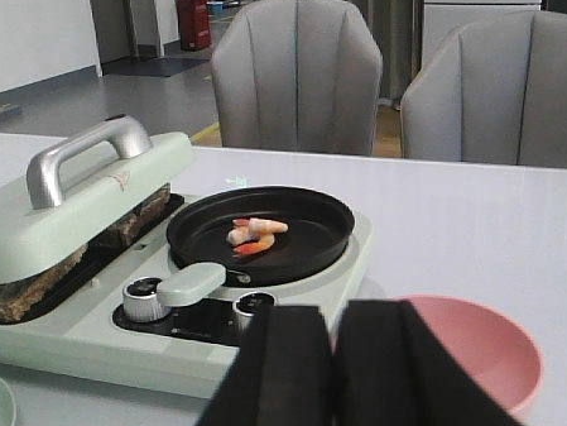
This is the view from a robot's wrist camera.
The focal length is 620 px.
Which one is closer up, the surface at (363, 223) or the surface at (72, 352)?
a. the surface at (363, 223) b. the surface at (72, 352)
Answer: b
Which one is closer up, the surface at (76, 268) or the surface at (416, 91)?
a. the surface at (416, 91) b. the surface at (76, 268)
Answer: b
Which one is closer up, the surface at (534, 68) or the surface at (389, 211)?
a. the surface at (534, 68) b. the surface at (389, 211)
Answer: b
What depth would a depth sensor at the camera report for the surface at (123, 152)?
a. 13cm b. 27cm c. 56cm
Answer: c
